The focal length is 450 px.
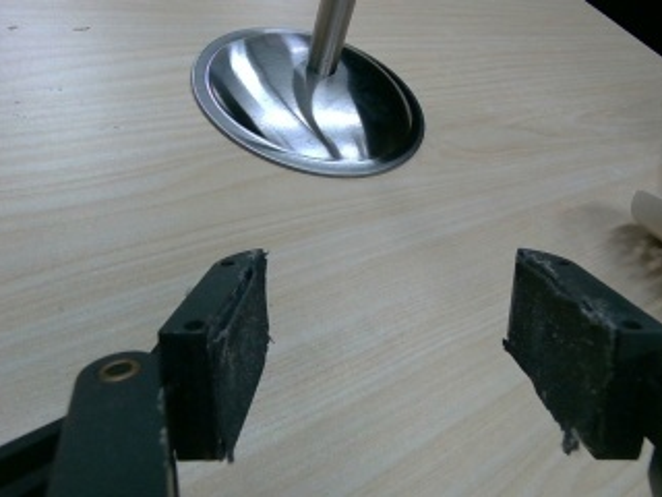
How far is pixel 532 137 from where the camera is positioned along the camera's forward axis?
0.326 metres

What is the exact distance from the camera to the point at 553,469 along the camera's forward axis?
0.566 feet

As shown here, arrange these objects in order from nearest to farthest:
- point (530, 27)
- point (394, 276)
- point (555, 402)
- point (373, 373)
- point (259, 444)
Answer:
point (555, 402) < point (259, 444) < point (373, 373) < point (394, 276) < point (530, 27)

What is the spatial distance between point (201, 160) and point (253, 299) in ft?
0.493

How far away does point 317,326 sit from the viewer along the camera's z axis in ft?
0.605

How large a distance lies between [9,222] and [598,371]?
0.200 m

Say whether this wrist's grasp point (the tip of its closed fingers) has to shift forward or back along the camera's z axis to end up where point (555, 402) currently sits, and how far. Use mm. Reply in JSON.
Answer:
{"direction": "back", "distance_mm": 30}

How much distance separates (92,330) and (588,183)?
1.031 feet

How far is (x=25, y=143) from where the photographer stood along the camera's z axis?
202mm

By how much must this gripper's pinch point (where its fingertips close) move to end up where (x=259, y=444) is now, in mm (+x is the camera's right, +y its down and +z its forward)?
(-39, 58, 39)

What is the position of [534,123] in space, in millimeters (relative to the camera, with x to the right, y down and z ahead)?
(159, -98, 342)

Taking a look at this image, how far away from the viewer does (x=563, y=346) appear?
0.261ft

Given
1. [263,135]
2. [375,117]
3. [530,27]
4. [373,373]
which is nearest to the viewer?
[373,373]

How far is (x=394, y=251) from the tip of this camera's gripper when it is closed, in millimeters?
109

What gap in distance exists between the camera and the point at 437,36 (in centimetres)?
39.0

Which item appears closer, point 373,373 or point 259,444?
point 259,444

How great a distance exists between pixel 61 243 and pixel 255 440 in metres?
0.106

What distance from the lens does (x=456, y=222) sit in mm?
246

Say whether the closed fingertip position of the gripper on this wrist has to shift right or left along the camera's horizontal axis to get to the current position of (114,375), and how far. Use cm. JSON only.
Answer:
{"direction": "left", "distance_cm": 4.7}

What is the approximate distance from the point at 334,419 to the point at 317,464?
17 millimetres

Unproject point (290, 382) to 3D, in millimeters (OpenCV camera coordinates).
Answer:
(-15, 49, 167)

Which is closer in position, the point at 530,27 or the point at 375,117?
the point at 375,117

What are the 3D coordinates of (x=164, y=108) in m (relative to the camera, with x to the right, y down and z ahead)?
(-0.087, -0.073, 0.240)

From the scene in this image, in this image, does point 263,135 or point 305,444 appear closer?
point 305,444

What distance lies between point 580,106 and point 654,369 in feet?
1.267

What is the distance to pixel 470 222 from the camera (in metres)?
0.249

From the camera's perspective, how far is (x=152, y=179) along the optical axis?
20.9 cm
